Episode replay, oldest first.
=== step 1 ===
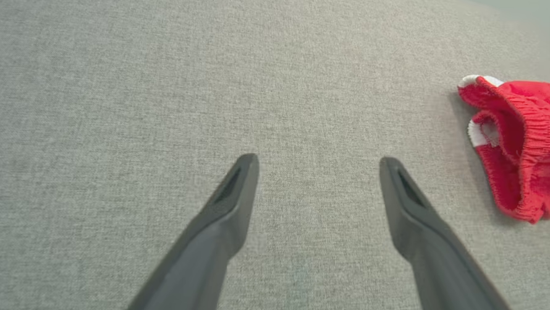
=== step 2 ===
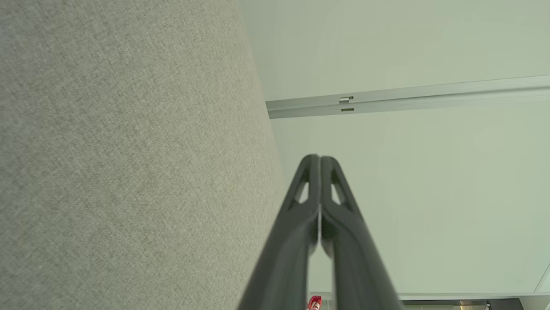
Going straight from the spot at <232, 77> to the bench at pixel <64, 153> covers 196 mm.
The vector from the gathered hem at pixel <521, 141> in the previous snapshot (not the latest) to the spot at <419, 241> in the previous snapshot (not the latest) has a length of 194 mm.
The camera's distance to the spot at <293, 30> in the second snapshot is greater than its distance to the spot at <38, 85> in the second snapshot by 543 mm.
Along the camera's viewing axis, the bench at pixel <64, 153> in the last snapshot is 148 mm out.
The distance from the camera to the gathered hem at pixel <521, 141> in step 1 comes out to 198 mm.
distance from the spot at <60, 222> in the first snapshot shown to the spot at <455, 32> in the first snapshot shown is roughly 381 mm
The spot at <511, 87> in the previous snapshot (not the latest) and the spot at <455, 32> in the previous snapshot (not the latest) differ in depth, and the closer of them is the spot at <511, 87> in the previous snapshot (not the latest).
